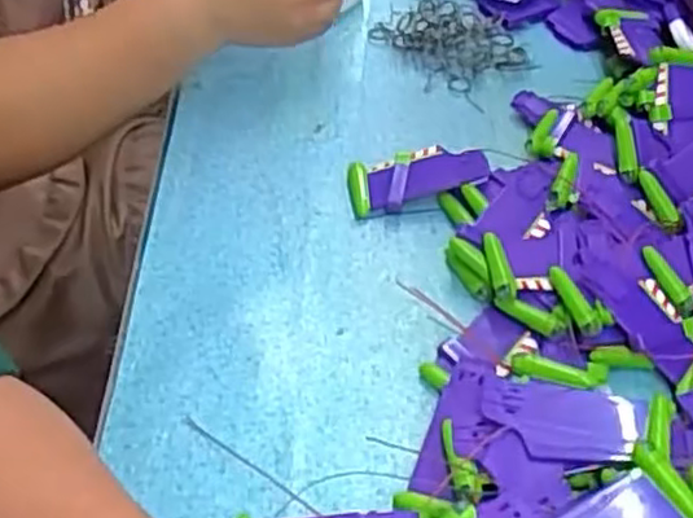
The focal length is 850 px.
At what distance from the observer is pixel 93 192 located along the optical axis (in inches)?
28.92

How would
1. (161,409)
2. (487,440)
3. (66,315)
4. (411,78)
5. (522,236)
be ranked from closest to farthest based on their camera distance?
(487,440) → (161,409) → (522,236) → (411,78) → (66,315)

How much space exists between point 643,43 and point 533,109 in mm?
119

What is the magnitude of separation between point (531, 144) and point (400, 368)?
19.2cm

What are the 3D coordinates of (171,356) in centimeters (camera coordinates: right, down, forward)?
(-9.6, 5.3, 48.7)

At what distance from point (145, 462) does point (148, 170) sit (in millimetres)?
339

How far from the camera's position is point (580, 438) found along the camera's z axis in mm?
410

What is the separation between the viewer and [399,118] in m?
0.62

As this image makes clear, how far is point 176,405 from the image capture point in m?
0.47

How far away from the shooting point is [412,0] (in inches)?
25.94

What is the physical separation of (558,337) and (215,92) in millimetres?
316

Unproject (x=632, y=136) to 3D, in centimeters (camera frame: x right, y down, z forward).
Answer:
(19.3, -8.2, 55.5)

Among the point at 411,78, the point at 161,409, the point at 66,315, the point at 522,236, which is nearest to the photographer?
the point at 161,409

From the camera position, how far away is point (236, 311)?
505mm

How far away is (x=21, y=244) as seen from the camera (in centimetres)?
73.9

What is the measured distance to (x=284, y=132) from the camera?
60.2 cm

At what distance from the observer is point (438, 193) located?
0.55 m

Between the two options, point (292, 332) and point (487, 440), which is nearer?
point (487, 440)

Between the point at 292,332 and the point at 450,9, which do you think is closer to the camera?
the point at 292,332

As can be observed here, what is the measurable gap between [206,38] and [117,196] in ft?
0.68

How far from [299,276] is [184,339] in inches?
3.07

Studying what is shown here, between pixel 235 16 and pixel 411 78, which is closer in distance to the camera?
pixel 235 16

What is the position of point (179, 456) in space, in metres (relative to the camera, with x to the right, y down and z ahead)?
(-0.084, 0.099, 0.453)
